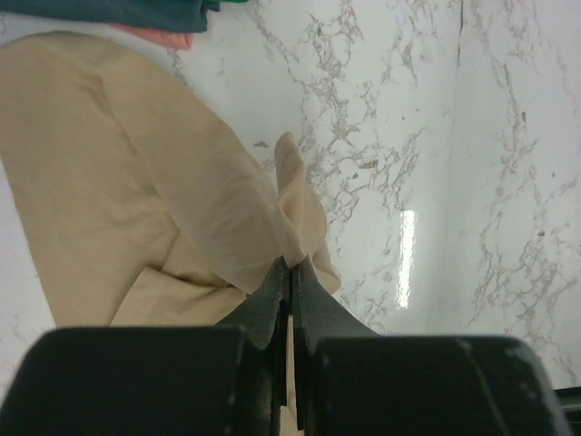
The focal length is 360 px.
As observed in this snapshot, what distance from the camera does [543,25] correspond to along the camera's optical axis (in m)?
0.469

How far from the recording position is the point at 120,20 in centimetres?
29.7

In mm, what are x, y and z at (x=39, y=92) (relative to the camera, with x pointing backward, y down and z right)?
(-313, -113, -228)

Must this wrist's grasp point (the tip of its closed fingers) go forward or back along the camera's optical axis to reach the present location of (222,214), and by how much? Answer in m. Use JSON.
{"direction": "forward", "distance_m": 0.140}

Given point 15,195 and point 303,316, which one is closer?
point 303,316

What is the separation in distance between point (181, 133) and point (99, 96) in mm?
89

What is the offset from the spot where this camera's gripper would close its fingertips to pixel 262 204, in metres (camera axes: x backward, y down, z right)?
(-0.134, -0.030, -0.024)

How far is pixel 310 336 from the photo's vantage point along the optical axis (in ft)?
0.233

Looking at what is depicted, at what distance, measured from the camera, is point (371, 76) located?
404 millimetres

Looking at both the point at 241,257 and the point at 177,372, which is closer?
the point at 177,372

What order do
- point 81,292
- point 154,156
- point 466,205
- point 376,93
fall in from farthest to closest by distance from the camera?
point 466,205 > point 376,93 > point 81,292 > point 154,156

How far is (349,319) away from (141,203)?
30.8 cm

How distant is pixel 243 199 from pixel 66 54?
207mm

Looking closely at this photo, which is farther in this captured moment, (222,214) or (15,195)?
(15,195)

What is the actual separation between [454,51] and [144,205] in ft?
1.320

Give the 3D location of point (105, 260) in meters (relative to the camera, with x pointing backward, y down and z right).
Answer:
(-0.337, 0.039, -0.181)

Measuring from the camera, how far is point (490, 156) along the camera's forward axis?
1.499 ft

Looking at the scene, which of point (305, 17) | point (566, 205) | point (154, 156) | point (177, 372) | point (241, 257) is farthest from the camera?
point (566, 205)

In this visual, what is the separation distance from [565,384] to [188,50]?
67.2cm

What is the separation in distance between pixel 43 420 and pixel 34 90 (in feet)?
1.234

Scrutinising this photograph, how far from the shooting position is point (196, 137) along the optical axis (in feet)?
1.003

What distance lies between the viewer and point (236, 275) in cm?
26.9

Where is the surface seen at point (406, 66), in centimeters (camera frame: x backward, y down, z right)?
(-41.5, -18.0, 13.0)

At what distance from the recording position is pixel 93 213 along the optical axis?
1.089ft

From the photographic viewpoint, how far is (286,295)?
0.102 meters

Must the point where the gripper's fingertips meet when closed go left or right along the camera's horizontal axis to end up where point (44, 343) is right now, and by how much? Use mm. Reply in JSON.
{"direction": "left", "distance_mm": 22}

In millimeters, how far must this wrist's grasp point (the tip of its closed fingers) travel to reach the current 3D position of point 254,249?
123
